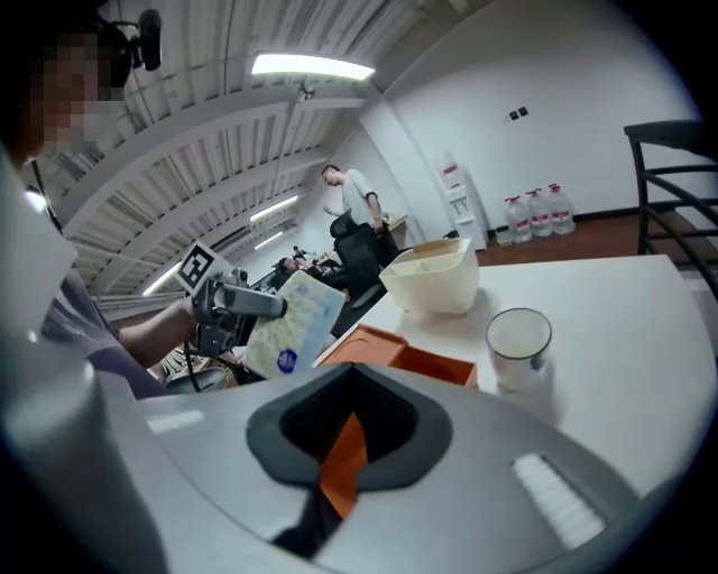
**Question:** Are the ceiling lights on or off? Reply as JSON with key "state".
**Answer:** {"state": "on"}

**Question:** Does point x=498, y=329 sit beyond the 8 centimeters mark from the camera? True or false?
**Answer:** true

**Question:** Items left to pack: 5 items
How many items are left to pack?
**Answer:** There are 5 items left to pack.

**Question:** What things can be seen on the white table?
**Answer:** A clear glass, a cream-coloured box with compartments and an orange box are on the white table.

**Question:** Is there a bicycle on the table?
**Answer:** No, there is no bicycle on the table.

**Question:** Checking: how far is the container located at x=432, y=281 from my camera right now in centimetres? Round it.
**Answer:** 31 centimeters

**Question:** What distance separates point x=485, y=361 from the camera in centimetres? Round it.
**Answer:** 22 centimeters

